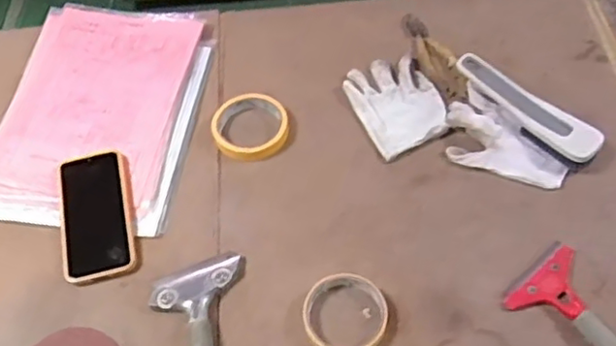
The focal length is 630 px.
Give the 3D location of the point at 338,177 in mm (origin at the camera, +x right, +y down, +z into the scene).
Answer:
(36, 6, 754)

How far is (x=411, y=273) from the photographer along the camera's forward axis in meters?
0.69

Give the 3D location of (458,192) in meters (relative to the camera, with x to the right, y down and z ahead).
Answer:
(0.176, 0.023, 0.735)

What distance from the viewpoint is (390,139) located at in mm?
776

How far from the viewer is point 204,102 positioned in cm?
85.1

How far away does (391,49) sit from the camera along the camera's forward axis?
0.86 m

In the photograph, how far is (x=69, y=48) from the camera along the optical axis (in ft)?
2.91

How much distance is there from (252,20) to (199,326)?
45.1cm

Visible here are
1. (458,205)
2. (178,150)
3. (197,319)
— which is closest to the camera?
(197,319)

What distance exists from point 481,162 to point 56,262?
507 mm

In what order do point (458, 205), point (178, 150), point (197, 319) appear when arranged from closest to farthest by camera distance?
point (197, 319) → point (458, 205) → point (178, 150)

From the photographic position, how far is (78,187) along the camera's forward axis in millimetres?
756

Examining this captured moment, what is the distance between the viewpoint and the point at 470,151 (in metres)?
0.75

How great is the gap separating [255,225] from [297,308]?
4.52 inches

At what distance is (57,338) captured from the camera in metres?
0.67

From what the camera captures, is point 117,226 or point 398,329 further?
point 117,226

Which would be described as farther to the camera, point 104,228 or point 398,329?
point 104,228

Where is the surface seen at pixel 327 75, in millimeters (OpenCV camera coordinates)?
(26, -132, 848)

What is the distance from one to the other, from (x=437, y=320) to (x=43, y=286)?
0.43 metres

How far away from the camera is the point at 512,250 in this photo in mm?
693

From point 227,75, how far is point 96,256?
0.30 metres

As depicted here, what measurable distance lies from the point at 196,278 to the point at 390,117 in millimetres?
310
